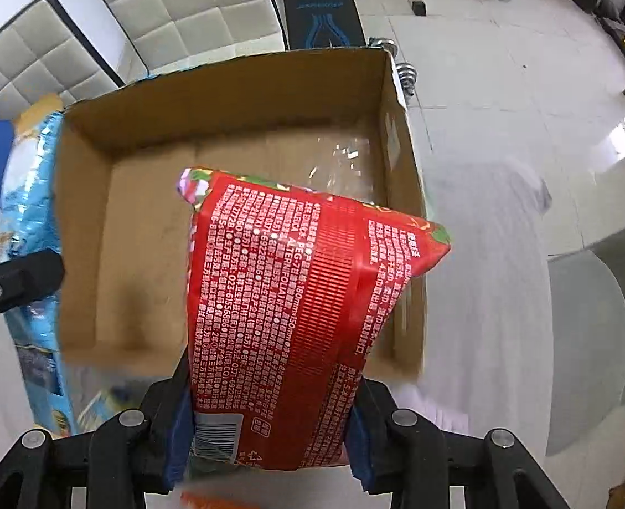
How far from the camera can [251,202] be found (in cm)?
7.7

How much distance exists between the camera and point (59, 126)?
0.429 feet

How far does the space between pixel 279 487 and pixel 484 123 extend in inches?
51.38

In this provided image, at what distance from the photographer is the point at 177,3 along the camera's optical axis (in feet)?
2.072

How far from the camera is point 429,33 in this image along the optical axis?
124.2 cm

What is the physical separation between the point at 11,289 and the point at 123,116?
10.09 inches

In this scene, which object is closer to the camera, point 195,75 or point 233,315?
point 233,315

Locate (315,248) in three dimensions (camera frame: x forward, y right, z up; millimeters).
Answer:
(73, 1, 1)

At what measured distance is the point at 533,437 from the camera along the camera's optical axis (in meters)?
0.273

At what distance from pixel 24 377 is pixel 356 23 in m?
1.400

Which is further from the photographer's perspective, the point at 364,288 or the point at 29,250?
the point at 29,250

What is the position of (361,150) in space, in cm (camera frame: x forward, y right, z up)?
(34.4, 5.2, 10.8)

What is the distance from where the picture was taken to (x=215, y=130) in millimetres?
347

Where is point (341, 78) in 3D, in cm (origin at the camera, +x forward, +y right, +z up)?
(27.9, 3.0, 15.7)

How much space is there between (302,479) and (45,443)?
30.2 centimetres

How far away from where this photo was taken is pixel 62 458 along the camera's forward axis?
0.174 feet

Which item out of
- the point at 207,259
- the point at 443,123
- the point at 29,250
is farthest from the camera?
the point at 443,123

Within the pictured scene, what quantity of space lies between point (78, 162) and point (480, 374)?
0.477 m

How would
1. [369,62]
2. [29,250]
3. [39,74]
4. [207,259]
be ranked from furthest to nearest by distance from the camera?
[39,74] → [369,62] → [29,250] → [207,259]

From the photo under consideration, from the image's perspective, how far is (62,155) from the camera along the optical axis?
0.278 meters

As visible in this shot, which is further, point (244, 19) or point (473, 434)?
point (244, 19)

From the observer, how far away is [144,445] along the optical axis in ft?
0.206

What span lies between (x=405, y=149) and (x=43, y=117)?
24.0 cm
